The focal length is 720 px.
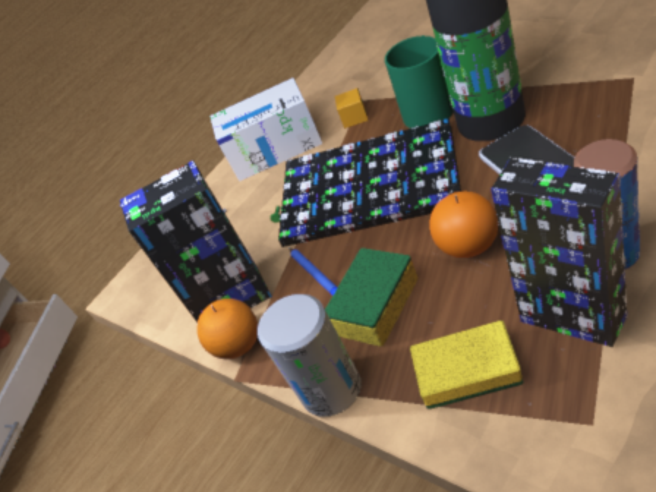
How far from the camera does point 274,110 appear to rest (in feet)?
3.248

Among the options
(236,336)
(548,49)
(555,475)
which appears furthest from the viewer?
(548,49)

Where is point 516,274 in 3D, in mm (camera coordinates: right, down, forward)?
(173, 26, 661)

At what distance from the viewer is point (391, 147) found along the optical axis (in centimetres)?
95.5

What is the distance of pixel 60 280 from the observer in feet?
7.648

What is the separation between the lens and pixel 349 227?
0.883m

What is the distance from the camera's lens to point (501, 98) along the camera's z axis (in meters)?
0.878

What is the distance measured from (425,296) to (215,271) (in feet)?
0.767

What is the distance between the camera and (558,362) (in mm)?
671

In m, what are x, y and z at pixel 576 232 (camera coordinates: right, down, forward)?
(0.198, -0.011, 0.575)

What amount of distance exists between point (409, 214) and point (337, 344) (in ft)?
0.827

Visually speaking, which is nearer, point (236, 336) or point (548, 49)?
point (236, 336)

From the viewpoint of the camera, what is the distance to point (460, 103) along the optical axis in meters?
0.896

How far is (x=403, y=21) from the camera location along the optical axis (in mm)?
1196

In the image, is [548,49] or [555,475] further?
[548,49]

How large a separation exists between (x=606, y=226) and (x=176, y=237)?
0.424 m

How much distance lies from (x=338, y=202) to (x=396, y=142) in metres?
0.121
